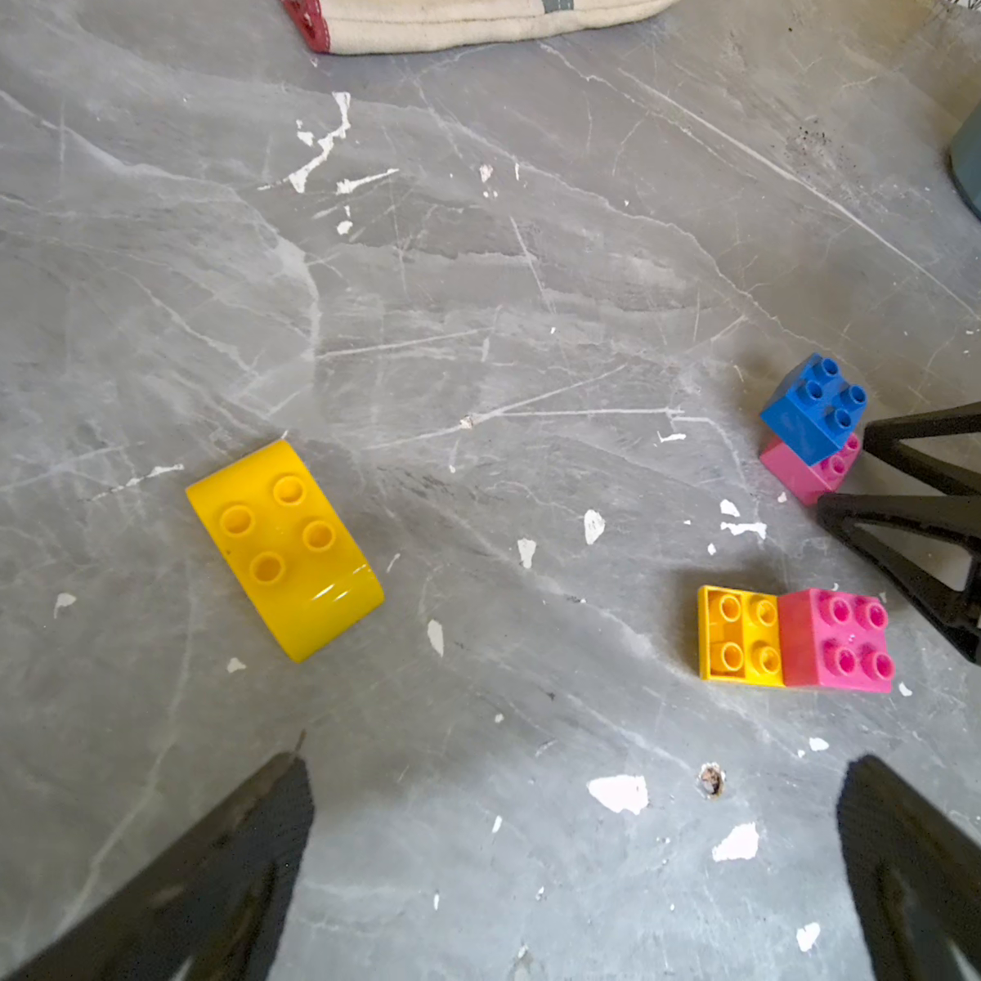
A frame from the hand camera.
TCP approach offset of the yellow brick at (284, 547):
0.076m.
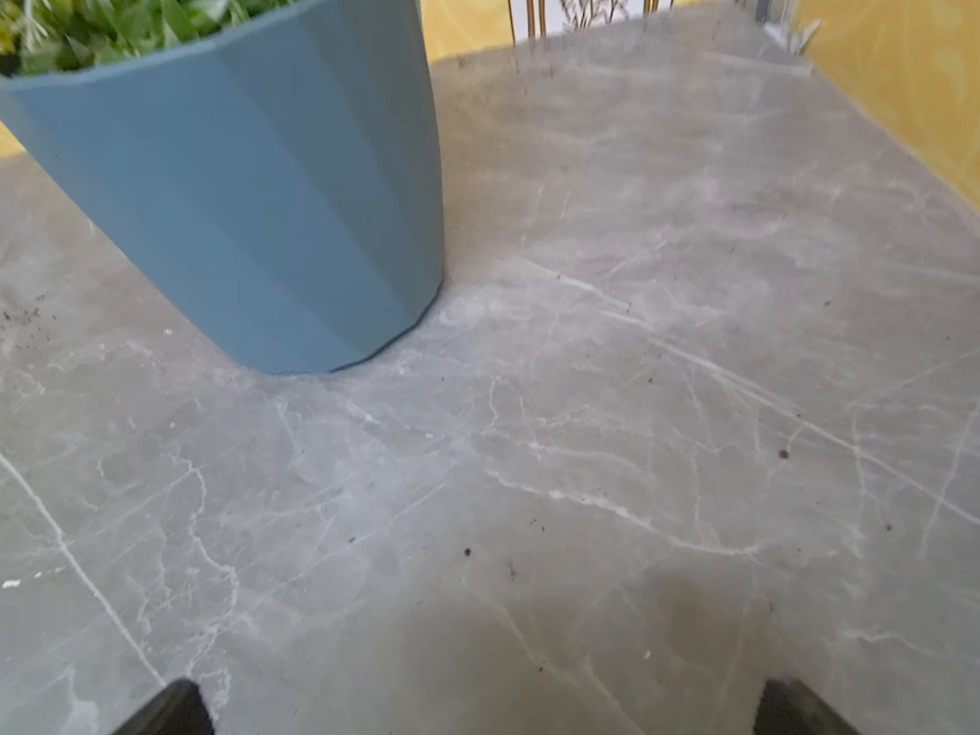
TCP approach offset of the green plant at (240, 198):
0.106m.
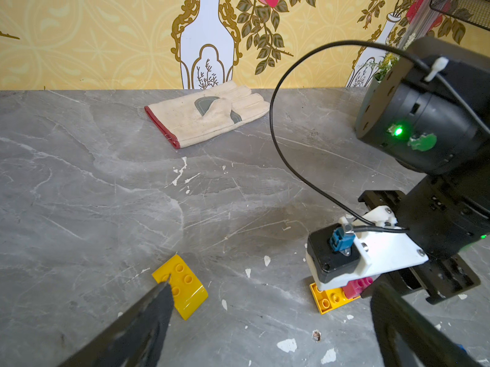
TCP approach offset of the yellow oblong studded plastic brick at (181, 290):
0.084m.
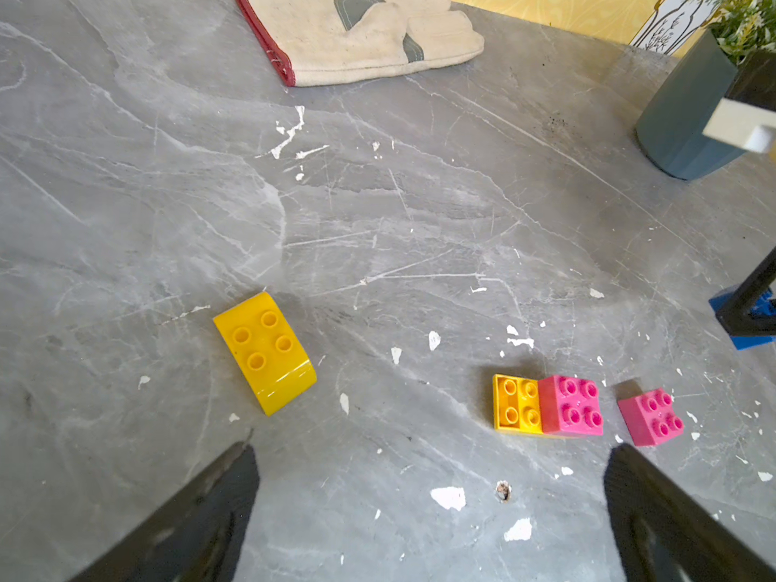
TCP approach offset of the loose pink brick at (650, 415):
0.124m.
